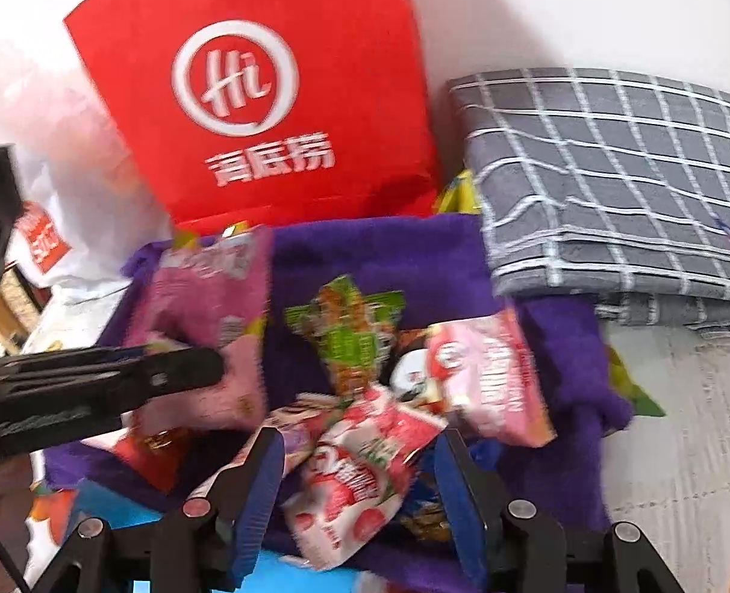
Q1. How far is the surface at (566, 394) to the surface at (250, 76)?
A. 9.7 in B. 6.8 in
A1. A

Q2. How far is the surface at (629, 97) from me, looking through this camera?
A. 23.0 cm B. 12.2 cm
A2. A

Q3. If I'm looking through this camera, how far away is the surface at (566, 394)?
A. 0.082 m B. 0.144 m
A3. B

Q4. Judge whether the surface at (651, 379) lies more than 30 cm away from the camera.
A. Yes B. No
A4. B

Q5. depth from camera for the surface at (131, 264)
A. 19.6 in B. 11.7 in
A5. B

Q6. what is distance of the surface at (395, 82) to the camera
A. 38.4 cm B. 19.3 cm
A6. B

